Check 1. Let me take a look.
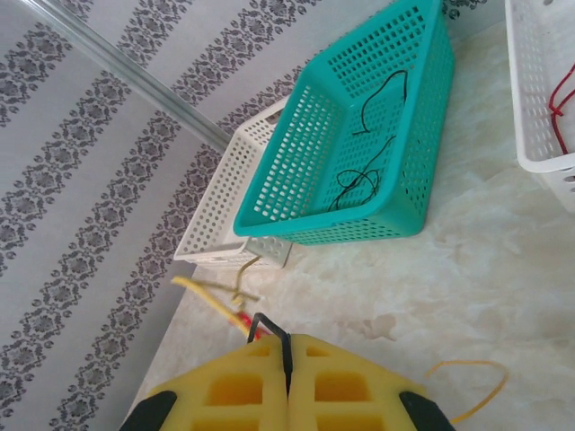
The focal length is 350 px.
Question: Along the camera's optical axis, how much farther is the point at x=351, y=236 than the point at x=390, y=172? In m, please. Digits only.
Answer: 0.113

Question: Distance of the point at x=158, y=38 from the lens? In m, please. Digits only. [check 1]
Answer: 0.698

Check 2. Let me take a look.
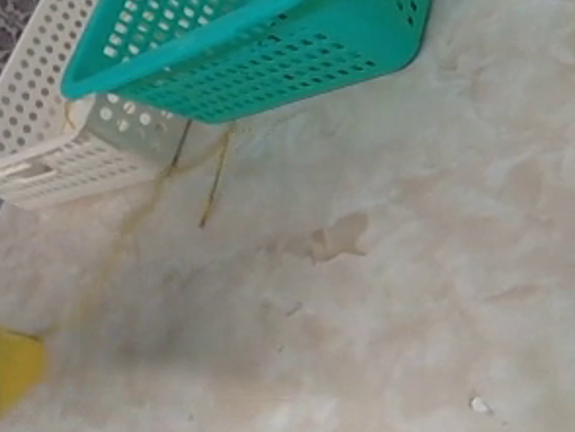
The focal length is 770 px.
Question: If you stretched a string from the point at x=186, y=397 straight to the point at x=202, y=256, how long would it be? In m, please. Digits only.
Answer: 0.093

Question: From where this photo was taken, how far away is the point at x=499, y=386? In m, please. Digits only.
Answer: 0.304

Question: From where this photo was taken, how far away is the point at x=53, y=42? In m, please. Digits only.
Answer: 0.780

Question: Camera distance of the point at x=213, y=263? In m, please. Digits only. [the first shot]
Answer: 0.623

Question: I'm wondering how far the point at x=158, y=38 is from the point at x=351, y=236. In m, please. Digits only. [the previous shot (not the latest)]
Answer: 0.578

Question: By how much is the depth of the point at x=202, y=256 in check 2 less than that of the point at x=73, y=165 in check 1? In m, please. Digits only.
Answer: 0.220

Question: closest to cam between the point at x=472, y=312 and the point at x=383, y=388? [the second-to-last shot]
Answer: point at x=383, y=388

